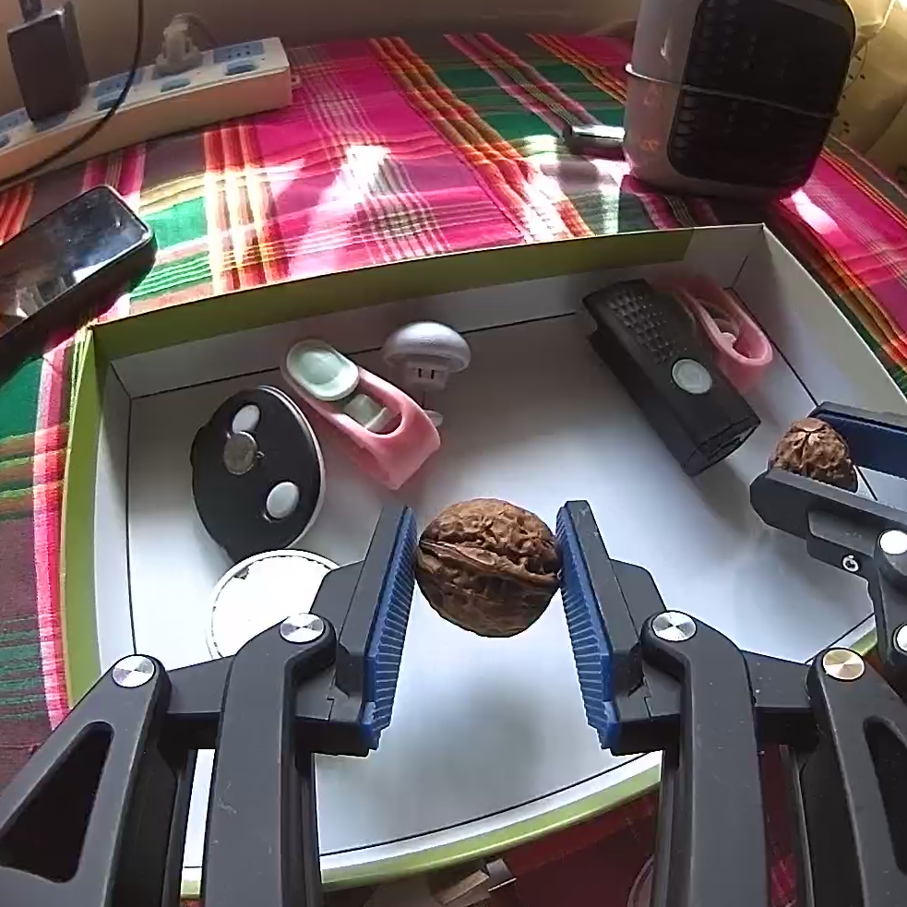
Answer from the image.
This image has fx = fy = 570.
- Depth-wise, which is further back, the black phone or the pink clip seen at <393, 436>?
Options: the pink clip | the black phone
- the black phone
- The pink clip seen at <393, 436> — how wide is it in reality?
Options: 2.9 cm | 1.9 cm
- 1.9 cm
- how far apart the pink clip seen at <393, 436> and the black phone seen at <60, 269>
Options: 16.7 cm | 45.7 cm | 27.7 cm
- 16.7 cm
